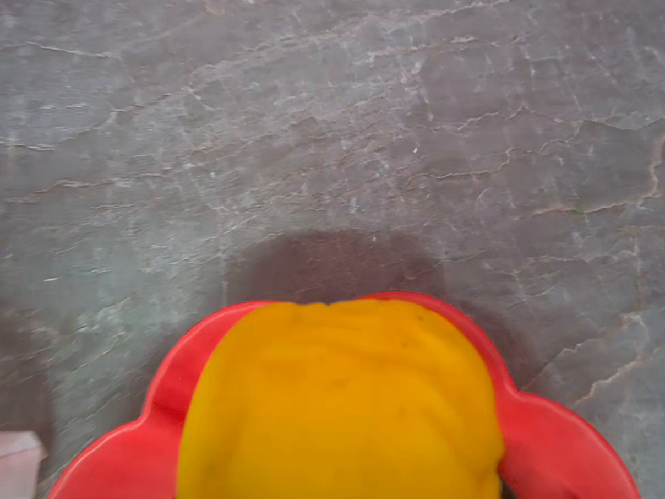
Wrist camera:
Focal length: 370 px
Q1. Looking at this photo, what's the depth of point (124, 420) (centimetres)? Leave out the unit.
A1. 20.8

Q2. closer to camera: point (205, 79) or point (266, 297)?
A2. point (266, 297)

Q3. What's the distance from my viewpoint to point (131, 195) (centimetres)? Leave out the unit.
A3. 23.8

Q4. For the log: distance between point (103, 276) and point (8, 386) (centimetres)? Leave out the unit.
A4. 7.4

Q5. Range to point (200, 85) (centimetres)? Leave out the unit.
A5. 25.5

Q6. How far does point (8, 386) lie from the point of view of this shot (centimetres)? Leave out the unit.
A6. 21.4

